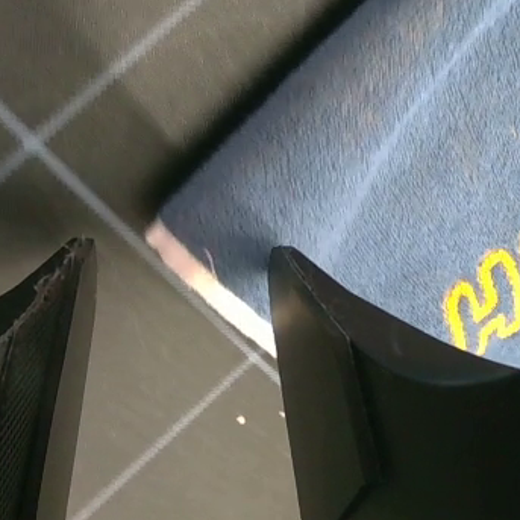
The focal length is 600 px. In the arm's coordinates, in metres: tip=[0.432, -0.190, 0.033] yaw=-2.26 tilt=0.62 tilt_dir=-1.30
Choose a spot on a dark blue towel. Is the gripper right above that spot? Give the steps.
Dark blue towel: pixel (464, 153)
Where the gripper would land: (180, 250)
Offset right in the image ~ 0.100 m
Offset up in the image ~ 0.010 m
Image right, in the arm's axes = (cos(yaw), sin(yaw)) = (cos(-2.26), sin(-2.26)) = (-0.636, -0.772)
Image up, in the arm's axes = (-sin(yaw), cos(yaw)) = (0.772, -0.636)
Move = offset right * image right + offset up * image up = 0.100 * (-0.636, -0.772) + 0.010 * (0.772, -0.636) = (-0.056, -0.084) m
Goal = tip + move = (0.432, -0.190) + (-0.056, -0.084) = (0.376, -0.274) m
Distance to move = sqrt((-0.056)**2 + (-0.084)**2) = 0.101 m
Lined up (within 0.02 m)? 0.101 >= 0.02, so no
